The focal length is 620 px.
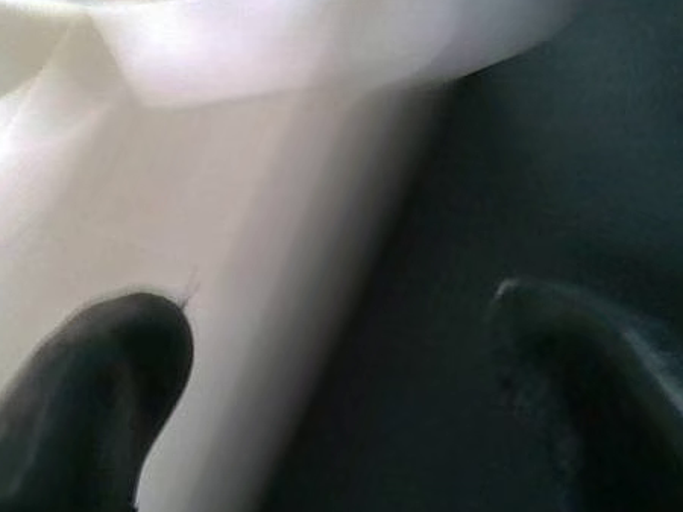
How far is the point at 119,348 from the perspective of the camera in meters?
0.074

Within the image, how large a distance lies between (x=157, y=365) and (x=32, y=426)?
0.088ft

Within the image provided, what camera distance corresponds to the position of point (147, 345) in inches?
3.24

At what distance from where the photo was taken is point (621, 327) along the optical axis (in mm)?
74

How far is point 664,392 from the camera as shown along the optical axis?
6.5 centimetres

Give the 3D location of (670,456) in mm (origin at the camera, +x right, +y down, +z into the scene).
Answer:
(32, 20, 62)

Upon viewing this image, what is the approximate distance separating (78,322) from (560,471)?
0.216ft

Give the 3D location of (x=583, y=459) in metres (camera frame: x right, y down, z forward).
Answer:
(0.029, 0.025, 0.076)

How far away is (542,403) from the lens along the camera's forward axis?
8.6 cm

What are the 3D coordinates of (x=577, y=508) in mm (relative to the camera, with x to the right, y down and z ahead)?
(29, 31, 77)

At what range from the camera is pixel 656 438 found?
0.064 meters

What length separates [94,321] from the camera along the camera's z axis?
0.077 meters

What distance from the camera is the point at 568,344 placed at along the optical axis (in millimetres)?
79

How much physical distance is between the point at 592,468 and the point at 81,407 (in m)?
0.060

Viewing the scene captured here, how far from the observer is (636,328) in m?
0.073
